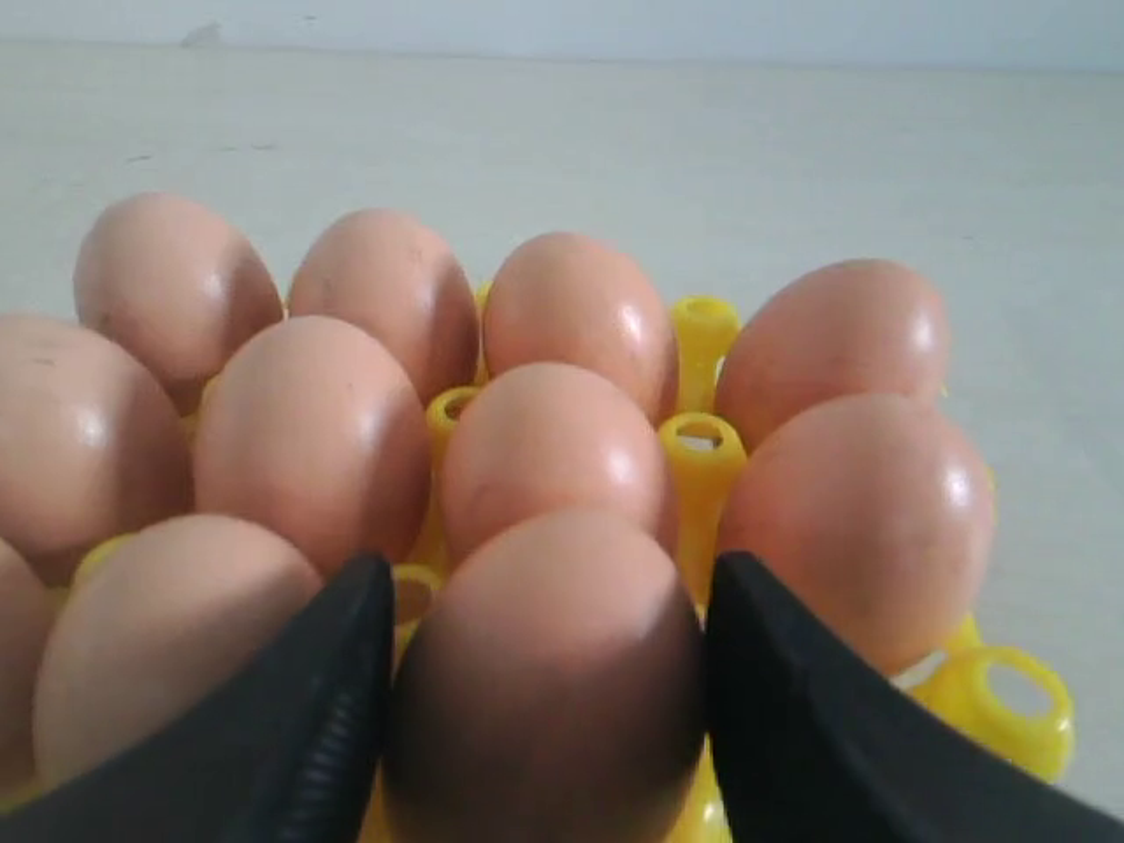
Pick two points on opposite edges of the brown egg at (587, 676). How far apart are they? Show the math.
Physical span ≈ 3.7 cm
Opposite edges: (399, 676), (701, 676)
Span in the image = 701 - 399 = 302 px
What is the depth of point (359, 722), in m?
0.097
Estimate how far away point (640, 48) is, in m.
0.439
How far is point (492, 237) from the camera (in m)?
0.313
